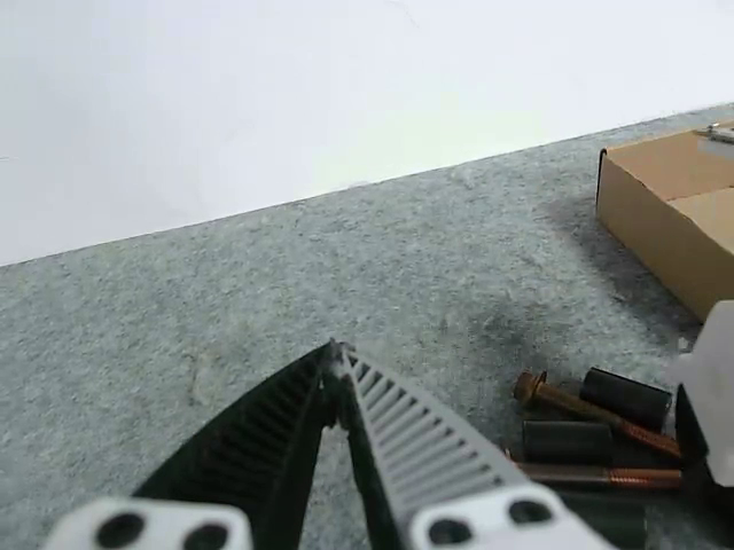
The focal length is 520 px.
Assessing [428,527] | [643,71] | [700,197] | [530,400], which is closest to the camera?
[428,527]

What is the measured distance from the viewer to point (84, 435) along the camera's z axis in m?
0.277

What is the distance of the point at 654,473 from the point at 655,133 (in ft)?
1.101

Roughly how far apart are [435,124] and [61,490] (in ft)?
1.189

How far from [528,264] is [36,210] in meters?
0.397

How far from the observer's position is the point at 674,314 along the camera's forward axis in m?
0.271

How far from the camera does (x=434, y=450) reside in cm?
8.9

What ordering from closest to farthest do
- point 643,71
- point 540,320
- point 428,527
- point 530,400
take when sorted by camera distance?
1. point 428,527
2. point 530,400
3. point 540,320
4. point 643,71

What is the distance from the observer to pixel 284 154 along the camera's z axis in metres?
0.436

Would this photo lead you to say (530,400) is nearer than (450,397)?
Yes

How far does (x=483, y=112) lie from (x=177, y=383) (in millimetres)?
320

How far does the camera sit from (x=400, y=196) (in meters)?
0.428

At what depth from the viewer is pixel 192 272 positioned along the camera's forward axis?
0.392 meters

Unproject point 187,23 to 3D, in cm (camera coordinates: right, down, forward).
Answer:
(-12.9, -18.2, 37.4)

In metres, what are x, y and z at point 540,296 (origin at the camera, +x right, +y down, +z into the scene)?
(0.101, 0.012, 0.301)

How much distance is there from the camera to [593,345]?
264 mm

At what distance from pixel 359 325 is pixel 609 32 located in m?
0.318

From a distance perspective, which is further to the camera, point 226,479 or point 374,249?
point 374,249

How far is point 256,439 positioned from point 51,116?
406mm

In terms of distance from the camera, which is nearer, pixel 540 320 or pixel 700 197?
pixel 540 320

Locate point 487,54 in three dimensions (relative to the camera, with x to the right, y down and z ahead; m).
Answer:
(0.096, -0.176, 0.412)

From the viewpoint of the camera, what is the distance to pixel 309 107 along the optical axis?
417 millimetres

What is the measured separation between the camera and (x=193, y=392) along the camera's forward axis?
0.945 ft
